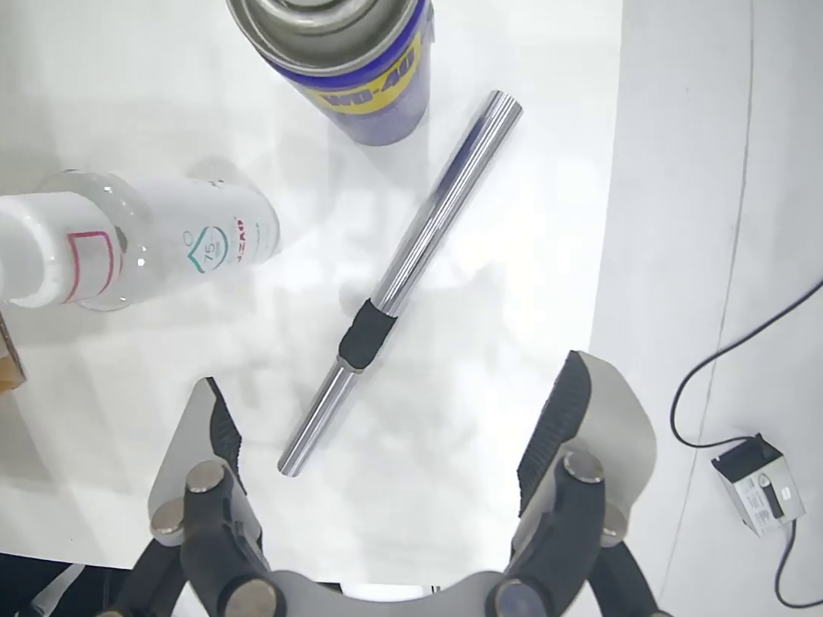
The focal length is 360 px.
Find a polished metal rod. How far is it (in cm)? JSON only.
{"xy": [444, 196], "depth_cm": 16.2}
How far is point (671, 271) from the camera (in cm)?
72.3
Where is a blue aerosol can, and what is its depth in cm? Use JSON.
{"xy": [352, 47], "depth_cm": 7.4}
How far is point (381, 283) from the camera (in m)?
0.184
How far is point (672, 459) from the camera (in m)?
0.861
